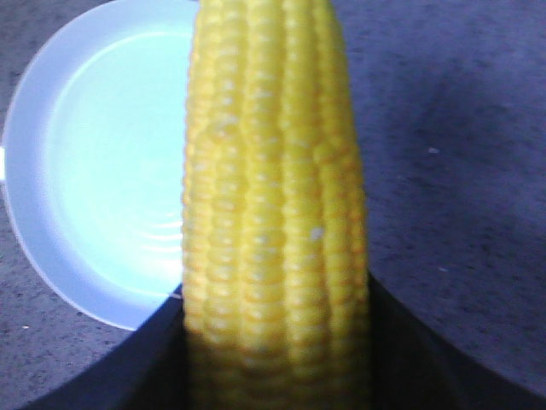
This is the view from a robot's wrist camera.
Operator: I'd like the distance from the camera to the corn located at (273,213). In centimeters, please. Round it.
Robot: Its depth is about 8 cm.
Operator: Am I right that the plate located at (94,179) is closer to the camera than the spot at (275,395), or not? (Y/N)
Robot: N
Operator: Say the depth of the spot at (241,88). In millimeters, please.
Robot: Its depth is about 88 mm.
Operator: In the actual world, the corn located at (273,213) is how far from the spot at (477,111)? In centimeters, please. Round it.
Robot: Looks like 17 cm.
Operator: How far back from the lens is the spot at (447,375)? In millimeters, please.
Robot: Somewhere near 69 mm.
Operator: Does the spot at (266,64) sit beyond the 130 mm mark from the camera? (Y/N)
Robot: N
